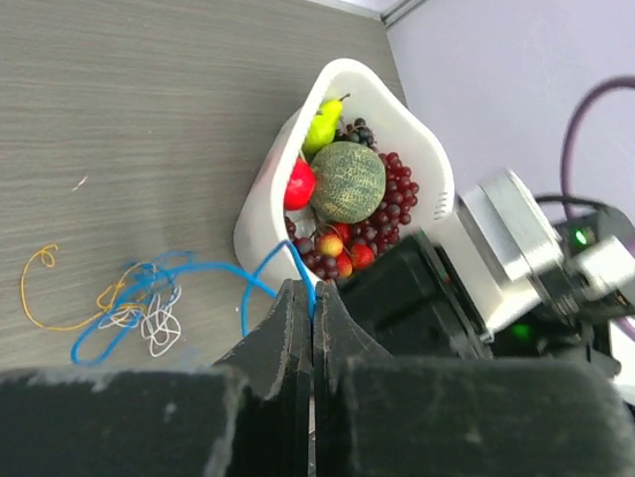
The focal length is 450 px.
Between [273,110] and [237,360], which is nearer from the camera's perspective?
[237,360]

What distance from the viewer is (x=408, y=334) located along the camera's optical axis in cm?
21.5

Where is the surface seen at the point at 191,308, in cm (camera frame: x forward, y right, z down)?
(55.5, -15.4, 8.5)

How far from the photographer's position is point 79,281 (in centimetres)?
48.2

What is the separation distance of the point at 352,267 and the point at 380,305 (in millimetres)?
437

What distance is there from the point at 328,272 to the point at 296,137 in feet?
0.620

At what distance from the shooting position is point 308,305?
4.53 inches

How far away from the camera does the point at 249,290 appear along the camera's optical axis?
596 mm

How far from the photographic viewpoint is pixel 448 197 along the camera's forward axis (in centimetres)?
70.9

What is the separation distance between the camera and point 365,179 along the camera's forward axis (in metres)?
0.630

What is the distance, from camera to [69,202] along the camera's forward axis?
1.617ft

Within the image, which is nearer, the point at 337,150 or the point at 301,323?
the point at 301,323

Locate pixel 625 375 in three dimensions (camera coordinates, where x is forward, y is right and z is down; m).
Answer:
(0.333, 0.230, 0.102)

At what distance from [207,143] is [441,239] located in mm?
466

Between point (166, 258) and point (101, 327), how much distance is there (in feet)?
0.353

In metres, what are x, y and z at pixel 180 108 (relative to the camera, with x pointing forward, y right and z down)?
(0.607, -0.186, -0.175)

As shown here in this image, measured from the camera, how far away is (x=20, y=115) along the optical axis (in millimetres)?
480

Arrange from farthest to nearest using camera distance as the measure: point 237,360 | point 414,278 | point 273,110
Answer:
1. point 273,110
2. point 414,278
3. point 237,360

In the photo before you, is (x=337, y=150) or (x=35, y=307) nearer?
(x=35, y=307)

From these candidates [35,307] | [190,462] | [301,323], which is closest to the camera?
[190,462]

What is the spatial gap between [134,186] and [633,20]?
2.555 feet

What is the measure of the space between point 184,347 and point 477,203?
1.453 ft

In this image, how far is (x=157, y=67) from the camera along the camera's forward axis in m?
0.599
